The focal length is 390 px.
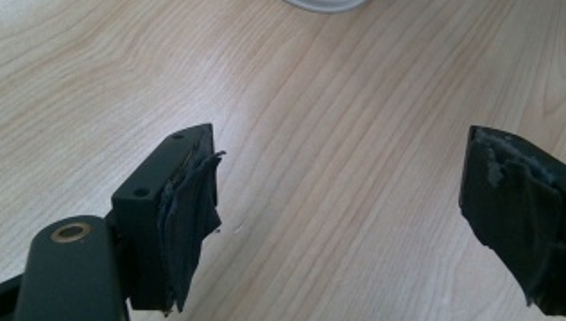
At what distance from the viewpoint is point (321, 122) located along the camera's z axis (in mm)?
174

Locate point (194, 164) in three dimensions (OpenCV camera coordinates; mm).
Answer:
(-20, 1, 88)

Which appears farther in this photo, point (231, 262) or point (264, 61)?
point (264, 61)

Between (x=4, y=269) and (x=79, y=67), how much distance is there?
80 mm

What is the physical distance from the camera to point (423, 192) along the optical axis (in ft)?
0.564

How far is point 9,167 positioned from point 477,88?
0.211 metres

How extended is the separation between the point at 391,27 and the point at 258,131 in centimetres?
9.4

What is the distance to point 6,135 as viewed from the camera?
5.81 inches

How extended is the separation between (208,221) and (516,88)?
0.187m

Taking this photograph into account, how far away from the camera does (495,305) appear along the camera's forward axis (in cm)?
16.1

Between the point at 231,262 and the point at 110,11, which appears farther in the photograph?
the point at 110,11

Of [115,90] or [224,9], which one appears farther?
[224,9]

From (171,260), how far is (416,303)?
0.117 m

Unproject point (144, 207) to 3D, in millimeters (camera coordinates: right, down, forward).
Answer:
(-24, 8, 69)

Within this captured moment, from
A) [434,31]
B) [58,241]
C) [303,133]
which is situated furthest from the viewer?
[434,31]

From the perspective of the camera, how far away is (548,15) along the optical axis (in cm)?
22.6

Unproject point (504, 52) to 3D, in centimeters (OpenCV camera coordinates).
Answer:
(12.4, -6.0, 20.9)

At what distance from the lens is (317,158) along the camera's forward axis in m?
0.168

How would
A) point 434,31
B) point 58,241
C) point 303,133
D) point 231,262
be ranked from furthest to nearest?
point 434,31, point 303,133, point 231,262, point 58,241

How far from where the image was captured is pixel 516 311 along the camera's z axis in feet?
0.532

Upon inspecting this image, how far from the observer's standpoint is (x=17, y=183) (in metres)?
0.143

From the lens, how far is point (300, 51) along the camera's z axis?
0.603 feet

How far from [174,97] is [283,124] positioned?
0.047 m
